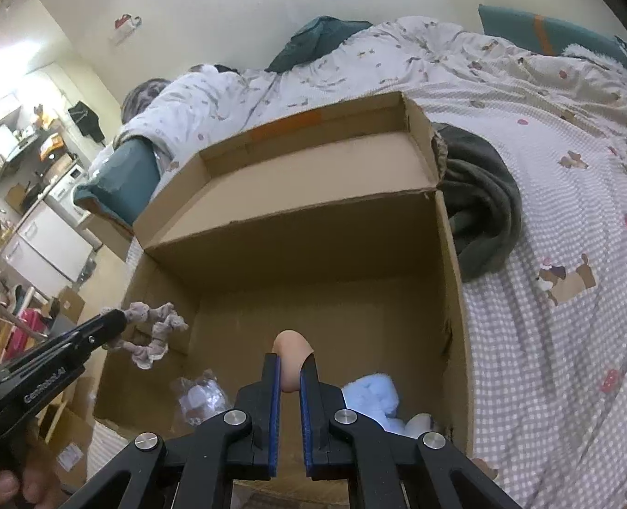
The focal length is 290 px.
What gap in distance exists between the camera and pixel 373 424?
0.071m

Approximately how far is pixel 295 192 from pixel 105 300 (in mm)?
1960

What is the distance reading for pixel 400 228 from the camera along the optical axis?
208mm

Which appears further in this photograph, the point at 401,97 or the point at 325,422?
the point at 401,97

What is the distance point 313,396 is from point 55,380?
0.431ft

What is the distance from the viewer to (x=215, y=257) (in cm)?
26.5

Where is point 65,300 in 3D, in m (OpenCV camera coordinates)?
(-1.821, 0.273, 1.486)

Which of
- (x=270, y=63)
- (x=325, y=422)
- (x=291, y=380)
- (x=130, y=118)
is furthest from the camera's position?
(x=270, y=63)

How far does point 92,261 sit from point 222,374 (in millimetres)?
2677

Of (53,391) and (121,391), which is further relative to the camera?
(121,391)

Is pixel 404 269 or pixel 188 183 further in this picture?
pixel 188 183

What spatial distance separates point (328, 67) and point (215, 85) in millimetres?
481

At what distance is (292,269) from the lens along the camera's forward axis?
0.272 meters

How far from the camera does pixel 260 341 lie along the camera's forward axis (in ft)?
0.894

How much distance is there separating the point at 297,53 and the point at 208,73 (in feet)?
1.431

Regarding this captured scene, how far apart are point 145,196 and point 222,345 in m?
0.498

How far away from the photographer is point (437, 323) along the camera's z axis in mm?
223

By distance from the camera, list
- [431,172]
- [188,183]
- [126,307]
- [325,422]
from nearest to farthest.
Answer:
[325,422]
[431,172]
[126,307]
[188,183]

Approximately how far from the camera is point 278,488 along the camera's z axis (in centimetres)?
10.9

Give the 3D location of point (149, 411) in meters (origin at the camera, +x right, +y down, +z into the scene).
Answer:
(-0.168, 0.158, 0.224)

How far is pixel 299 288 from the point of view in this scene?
29.4cm

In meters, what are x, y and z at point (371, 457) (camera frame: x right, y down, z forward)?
(0.016, 0.050, 0.057)

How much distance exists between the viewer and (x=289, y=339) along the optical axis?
11.8 centimetres
